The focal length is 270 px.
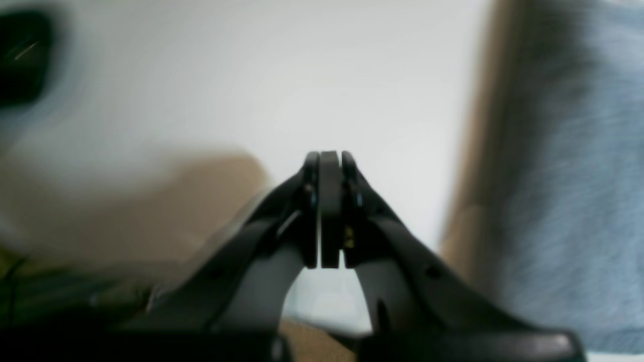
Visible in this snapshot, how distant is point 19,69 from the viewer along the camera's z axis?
0.139m

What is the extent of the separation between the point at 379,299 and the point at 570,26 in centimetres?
20.6

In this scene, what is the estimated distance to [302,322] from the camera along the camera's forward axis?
0.144m

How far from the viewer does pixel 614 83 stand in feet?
0.528

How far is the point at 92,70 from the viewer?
0.161 m

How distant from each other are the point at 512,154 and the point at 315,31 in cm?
13.8

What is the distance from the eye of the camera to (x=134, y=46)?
164 millimetres

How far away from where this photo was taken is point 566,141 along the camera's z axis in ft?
0.512

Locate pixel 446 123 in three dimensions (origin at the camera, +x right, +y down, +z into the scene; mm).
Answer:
(69, -35, 159)

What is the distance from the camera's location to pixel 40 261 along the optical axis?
0.481 feet

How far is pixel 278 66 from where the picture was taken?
0.165 metres

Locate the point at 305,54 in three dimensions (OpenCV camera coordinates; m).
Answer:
(-0.013, -0.079, 0.166)

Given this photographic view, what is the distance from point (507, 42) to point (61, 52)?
271 millimetres

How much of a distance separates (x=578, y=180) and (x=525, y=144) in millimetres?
35

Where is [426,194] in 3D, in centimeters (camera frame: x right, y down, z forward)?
(5.6, 0.6, 15.4)

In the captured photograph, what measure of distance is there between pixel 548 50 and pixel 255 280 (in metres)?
0.209

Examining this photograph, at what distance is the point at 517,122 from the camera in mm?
159

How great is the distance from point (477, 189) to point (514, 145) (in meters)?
0.034
